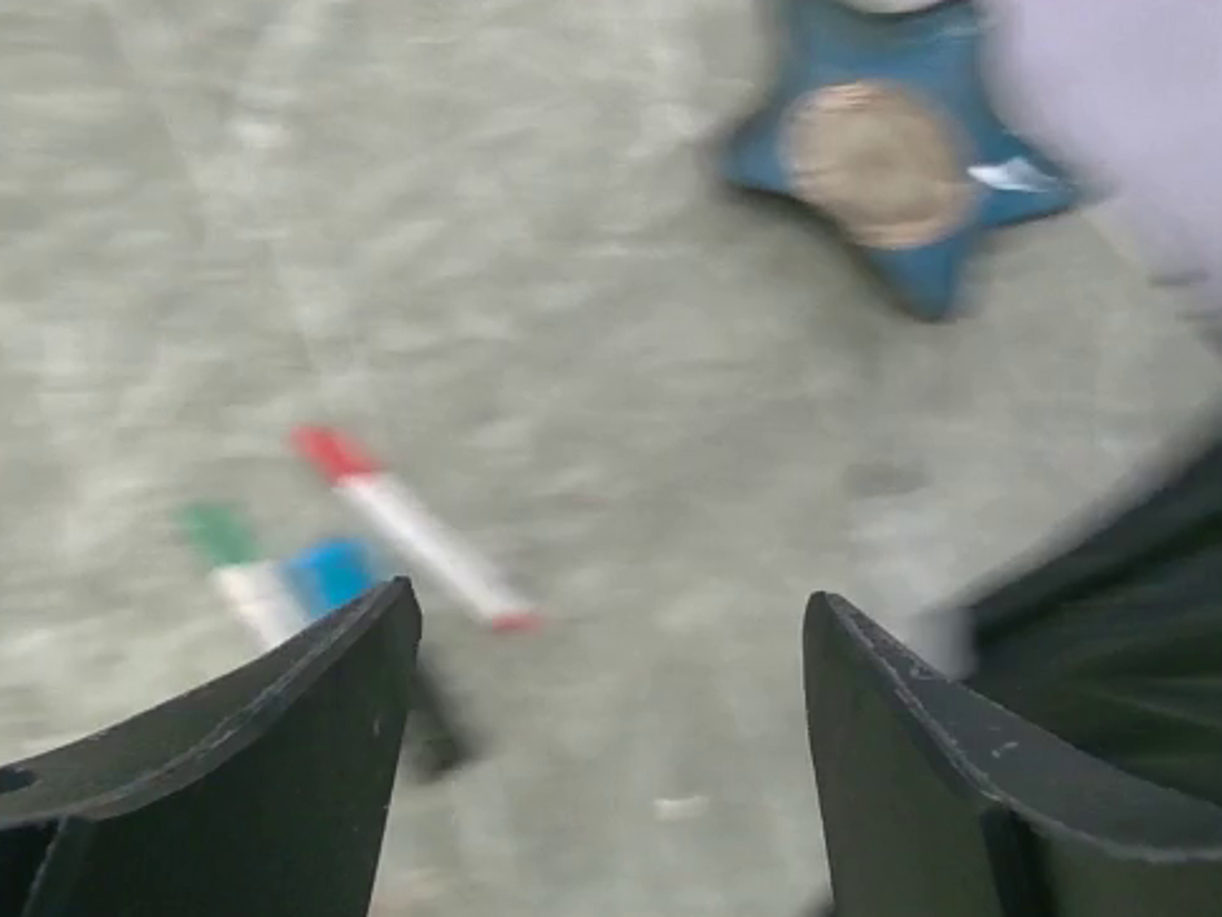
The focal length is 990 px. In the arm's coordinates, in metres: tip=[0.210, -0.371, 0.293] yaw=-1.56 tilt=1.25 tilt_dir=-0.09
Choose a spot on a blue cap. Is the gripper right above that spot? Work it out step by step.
Blue cap: pixel (332, 574)
Spot straight below the gripper: (459, 762)
Error right in the picture ≈ -0.057 m
Error up in the picture ≈ 0.074 m
Picture right, in the arm's axes = (cos(yaw), sin(yaw)) = (cos(-1.56), sin(-1.56)) = (0.011, -1.000)
Picture up, in the arm's axes = (-sin(yaw), cos(yaw)) = (1.000, 0.011)
Move = error right × picture right + error up × picture up = -0.057 × (0.011, -1.000) + 0.074 × (1.000, 0.011) = (0.073, 0.058) m
Target = tip + move = (0.210, -0.371) + (0.073, 0.058) = (0.283, -0.313) m
Length of the move = √(0.073² + 0.058²) = 0.093 m
Lined up (within 0.02 m)? 0.093 ≥ 0.02, so no
